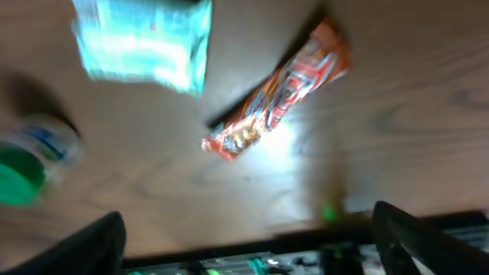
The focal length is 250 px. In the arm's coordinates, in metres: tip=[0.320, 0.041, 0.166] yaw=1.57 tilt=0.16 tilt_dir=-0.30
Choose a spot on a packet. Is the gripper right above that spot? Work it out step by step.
Packet: at (146, 41)
Where the gripper would land: (251, 72)
Gap right in the picture ≈ -0.088 m
Gap up in the picture ≈ 0.035 m
Picture right, in the arm's axes = (cos(yaw), sin(yaw)) = (cos(1.57), sin(1.57)) = (0.001, 1.000)
Picture up, in the arm's axes = (-sin(yaw), cos(yaw)) = (-1.000, 0.001)
Move = gap right × picture right + gap up × picture up = -0.088 × (0.001, 1.000) + 0.035 × (-1.000, 0.001) = (-0.035, -0.088) m
Target = tip + move = (0.320, 0.041) + (-0.035, -0.088) = (0.285, -0.047) m
Distance to move = √((-0.035)² + (-0.088)²) = 0.095 m
Lined up (within 0.02 m)? 0.095 ≥ 0.02, so no
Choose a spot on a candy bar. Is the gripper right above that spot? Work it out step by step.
Candy bar: at (279, 92)
Where the gripper would land: (251, 72)
Gap right in the picture ≈ 0.026 m
Gap up in the picture ≈ -0.011 m
Picture right, in the arm's axes = (cos(yaw), sin(yaw)) = (cos(1.57), sin(1.57)) = (0.001, 1.000)
Picture up, in the arm's axes = (-sin(yaw), cos(yaw)) = (-1.000, 0.001)
Move = gap right × picture right + gap up × picture up = 0.026 × (0.001, 1.000) + (-0.011) × (-1.000, 0.001) = (0.011, 0.026) m
Target = tip + move = (0.320, 0.041) + (0.011, 0.026) = (0.331, 0.067) m
Distance to move = √(0.011² + 0.026²) = 0.028 m
Lined up (within 0.02 m)? 0.028 ≥ 0.02, so no
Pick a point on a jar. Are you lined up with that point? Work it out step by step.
Jar: at (19, 172)
Where the gripper would land: (251, 72)
Gap right in the picture ≈ -0.219 m
Gap up in the picture ≈ -0.077 m
Picture right, in the arm's axes = (cos(yaw), sin(yaw)) = (cos(1.57), sin(1.57)) = (0.001, 1.000)
Picture up, in the arm's axes = (-sin(yaw), cos(yaw)) = (-1.000, 0.001)
Move = gap right × picture right + gap up × picture up = -0.219 × (0.001, 1.000) + (-0.077) × (-1.000, 0.001) = (0.077, -0.219) m
Target = tip + move = (0.320, 0.041) + (0.077, -0.219) = (0.397, -0.178) m
Distance to move = √(0.077² + (-0.219)²) = 0.232 m
Lined up (within 0.02 m)? 0.232 ≥ 0.02, so no
